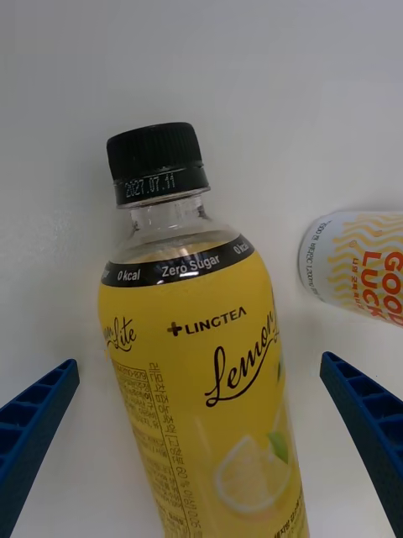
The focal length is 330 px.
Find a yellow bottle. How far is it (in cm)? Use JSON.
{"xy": [201, 371], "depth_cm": 9.6}
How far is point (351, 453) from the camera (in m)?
0.230
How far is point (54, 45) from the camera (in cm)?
12.2
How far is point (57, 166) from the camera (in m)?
0.129
